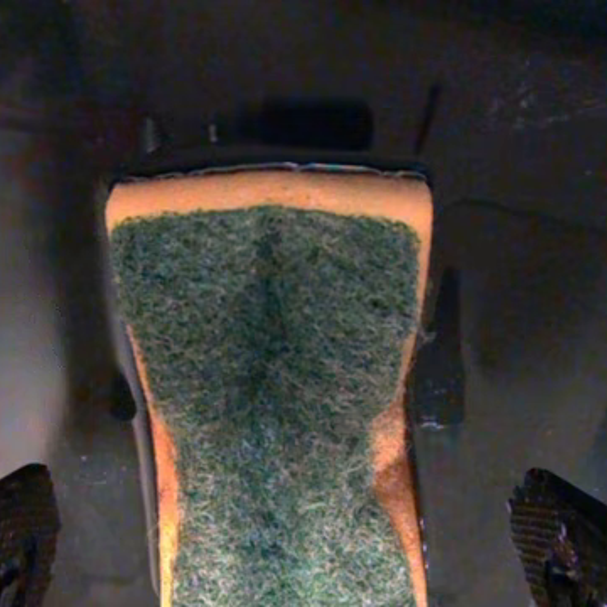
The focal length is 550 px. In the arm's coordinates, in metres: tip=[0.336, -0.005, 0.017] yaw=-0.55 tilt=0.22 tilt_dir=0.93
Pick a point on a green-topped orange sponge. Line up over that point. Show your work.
Green-topped orange sponge: pixel (268, 388)
Where the gripper would land: (280, 498)
Error right in the image ≈ -0.003 m
Error up in the image ≈ 0.020 m
Image right, in the arm's axes = (cos(yaw), sin(yaw)) = (cos(-0.55), sin(-0.55)) = (0.853, -0.523)
Image up, in the arm's axes = (-sin(yaw), cos(yaw)) = (0.523, 0.853)
Move = error right × image right + error up × image up = -0.003 × (0.853, -0.523) + 0.020 × (0.523, 0.853) = (0.008, 0.019) m
Target = tip + move = (0.336, -0.005) + (0.008, 0.019) = (0.344, 0.014) m
Length of the move = √(0.008² + 0.019²) = 0.021 m
Lined up already (within 0.02 m)? 0.021 ≥ 0.02, so no
